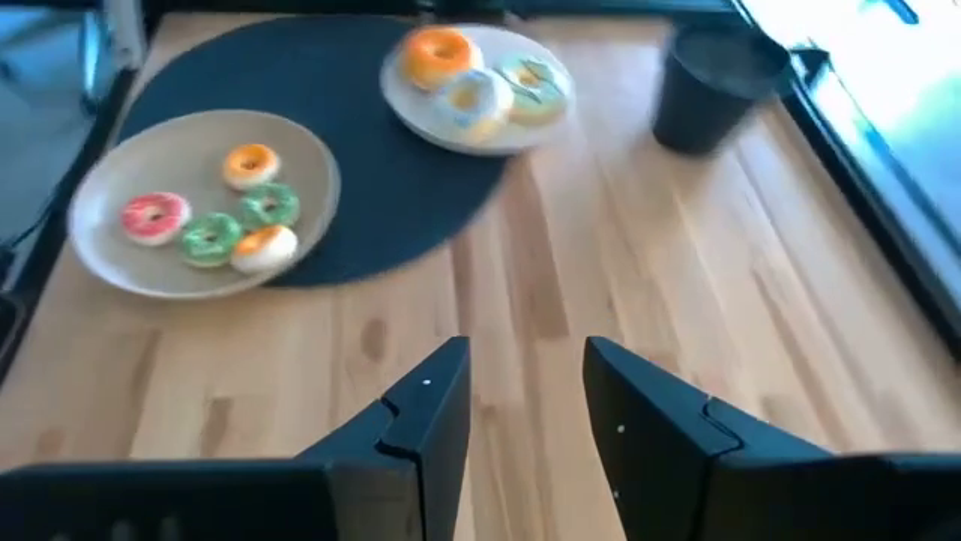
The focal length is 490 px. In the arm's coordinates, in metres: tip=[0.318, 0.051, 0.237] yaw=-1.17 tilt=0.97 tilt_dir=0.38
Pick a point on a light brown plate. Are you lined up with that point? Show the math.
Light brown plate: pixel (152, 157)
Where the gripper would land, going straight down: (491, 521)
Offset right in the picture ~ -0.290 m
Offset up in the picture ~ 0.265 m
Picture right, in the arm's axes = (cos(yaw), sin(yaw)) = (cos(-1.17), sin(-1.17)) = (0.390, -0.921)
Picture up, in the arm's axes = (-sin(yaw), cos(yaw)) = (0.921, 0.390)
Move = offset right * picture right + offset up * picture up = -0.290 * (0.390, -0.921) + 0.265 * (0.921, 0.390) = (0.131, 0.370) m
Goal = tip + move = (0.318, 0.051) + (0.131, 0.370) = (0.449, 0.421) m
Distance to move = sqrt(0.131**2 + 0.370**2) = 0.393 m
Lined up (within 0.02 m)? 0.393 >= 0.02, so no
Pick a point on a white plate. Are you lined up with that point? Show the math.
White plate: pixel (409, 90)
Where the gripper would land, going straight down: (491, 521)
Offset right in the picture ~ -0.086 m
Offset up in the picture ~ 0.386 m
Picture right, in the arm's axes = (cos(yaw), sin(yaw)) = (cos(-1.17), sin(-1.17)) = (0.390, -0.921)
Picture up, in the arm's axes = (-sin(yaw), cos(yaw)) = (0.921, 0.390)
Move = offset right * picture right + offset up * picture up = -0.086 * (0.390, -0.921) + 0.386 * (0.921, 0.390) = (0.322, 0.230) m
Goal = tip + move = (0.318, 0.051) + (0.322, 0.230) = (0.640, 0.281) m
Distance to move = sqrt(0.322**2 + 0.230**2) = 0.396 m
Lined up (within 0.02 m)? 0.396 >= 0.02, so no
